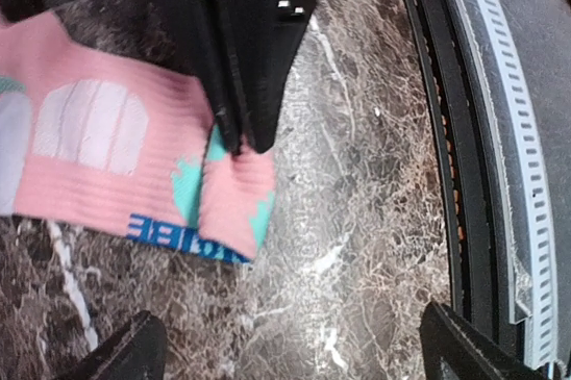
wrist-cam fingertip alignment to the pink-and-mint knitted cloth sock at (84,136) ... 0.096 meters left and 0.029 meters up.
the pink-and-mint knitted cloth sock at (84,136) offset from the jaw tips along pointing direction ... 0.073 meters.
